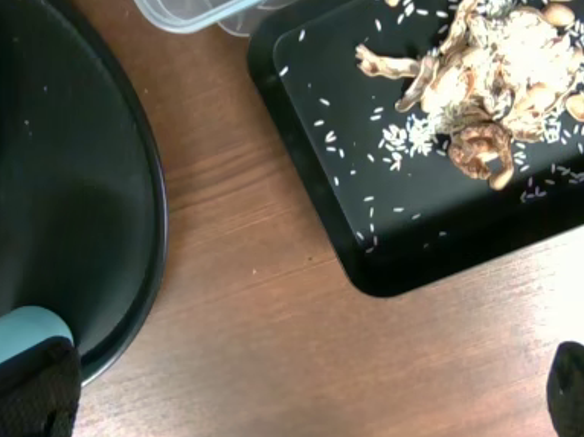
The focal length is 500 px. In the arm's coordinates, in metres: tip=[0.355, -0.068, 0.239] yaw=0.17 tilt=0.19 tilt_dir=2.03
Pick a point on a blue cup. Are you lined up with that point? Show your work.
Blue cup: at (29, 325)
Going straight down, the gripper lands at: (334, 149)
Offset right in the image ~ -0.215 m
Offset up in the image ~ -0.125 m
Image right, in the arm's axes = (cos(yaw), sin(yaw)) = (cos(0.17), sin(0.17)) = (0.986, 0.169)
Image up, in the arm's axes = (-sin(yaw), cos(yaw)) = (-0.169, 0.986)
Move = offset right * image right + offset up * image up = -0.215 * (0.986, 0.169) + (-0.125) * (-0.169, 0.986) = (-0.191, -0.160) m
Target = tip + move = (0.355, -0.068) + (-0.191, -0.160) = (0.164, -0.228) m
Distance to move = sqrt((-0.191)**2 + (-0.160)**2) = 0.249 m
Lined up (within 0.02 m)? 0.249 >= 0.02, so no
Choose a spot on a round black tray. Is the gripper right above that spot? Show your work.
Round black tray: at (52, 244)
Going straight down, the gripper lands at: (334, 149)
Offset right in the image ~ -0.206 m
Offset up in the image ~ -0.073 m
Image right, in the arm's axes = (cos(yaw), sin(yaw)) = (cos(0.17), sin(0.17)) = (0.986, 0.169)
Image up, in the arm's axes = (-sin(yaw), cos(yaw)) = (-0.169, 0.986)
Move = offset right * image right + offset up * image up = -0.206 * (0.986, 0.169) + (-0.073) * (-0.169, 0.986) = (-0.191, -0.107) m
Target = tip + move = (0.355, -0.068) + (-0.191, -0.107) = (0.164, -0.175) m
Distance to move = sqrt((-0.191)**2 + (-0.107)**2) = 0.219 m
Lined up (within 0.02 m)? 0.219 >= 0.02, so no
